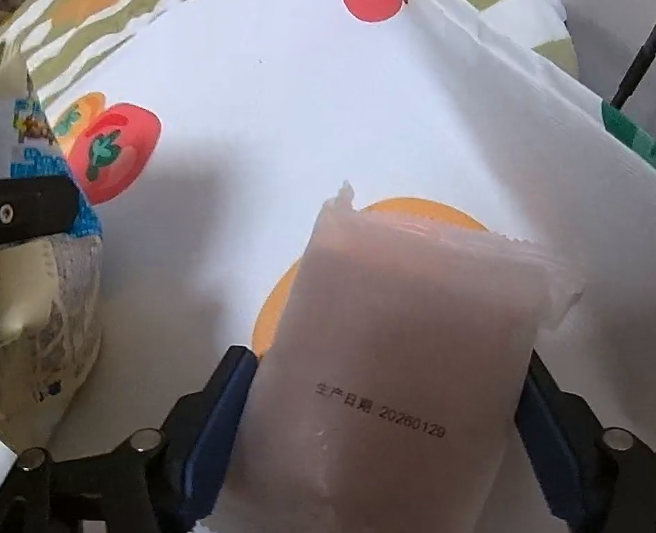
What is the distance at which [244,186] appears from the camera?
161 mm

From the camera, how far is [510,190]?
13.1 centimetres

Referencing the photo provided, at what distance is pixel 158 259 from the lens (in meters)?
0.155

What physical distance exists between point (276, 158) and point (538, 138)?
99mm

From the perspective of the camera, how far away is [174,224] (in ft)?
0.525

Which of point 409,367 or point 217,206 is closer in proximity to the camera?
point 409,367

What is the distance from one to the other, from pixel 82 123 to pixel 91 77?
45 mm

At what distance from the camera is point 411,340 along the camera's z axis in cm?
9.7

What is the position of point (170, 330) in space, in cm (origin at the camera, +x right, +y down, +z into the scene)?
(-5.7, 2.3, 14.4)

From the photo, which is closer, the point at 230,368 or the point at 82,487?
the point at 82,487

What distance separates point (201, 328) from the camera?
142mm

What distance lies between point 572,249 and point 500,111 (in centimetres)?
5.0

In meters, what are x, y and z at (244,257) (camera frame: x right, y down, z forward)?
(-0.030, -0.003, 0.148)

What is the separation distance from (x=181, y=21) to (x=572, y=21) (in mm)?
650

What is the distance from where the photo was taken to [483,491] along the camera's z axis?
3.47 inches

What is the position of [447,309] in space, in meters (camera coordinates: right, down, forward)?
(0.028, 0.010, 0.098)

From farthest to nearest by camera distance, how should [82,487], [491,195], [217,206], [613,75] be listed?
[613,75] → [217,206] → [491,195] → [82,487]

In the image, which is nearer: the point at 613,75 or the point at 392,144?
the point at 392,144

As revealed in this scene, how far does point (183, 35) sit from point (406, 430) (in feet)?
0.757

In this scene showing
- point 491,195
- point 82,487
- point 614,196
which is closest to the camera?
point 82,487

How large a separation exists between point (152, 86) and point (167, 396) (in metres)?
0.156

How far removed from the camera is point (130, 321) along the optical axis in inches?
5.83

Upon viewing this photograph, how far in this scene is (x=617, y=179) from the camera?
0.088 meters
